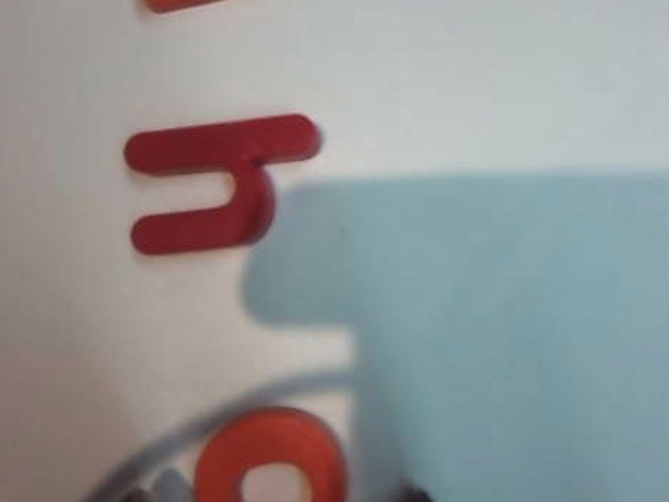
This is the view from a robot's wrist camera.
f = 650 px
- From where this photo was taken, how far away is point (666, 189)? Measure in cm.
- ~10.0 cm
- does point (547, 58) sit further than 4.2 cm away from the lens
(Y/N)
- Y
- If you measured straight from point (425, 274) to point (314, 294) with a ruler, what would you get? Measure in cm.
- ~1.8 cm
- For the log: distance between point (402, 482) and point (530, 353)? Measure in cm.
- ~2.9 cm
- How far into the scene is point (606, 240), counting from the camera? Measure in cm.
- ~10.1 cm
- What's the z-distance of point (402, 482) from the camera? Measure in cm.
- ~10.4 cm
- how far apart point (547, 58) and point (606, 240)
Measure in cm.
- ~3.0 cm
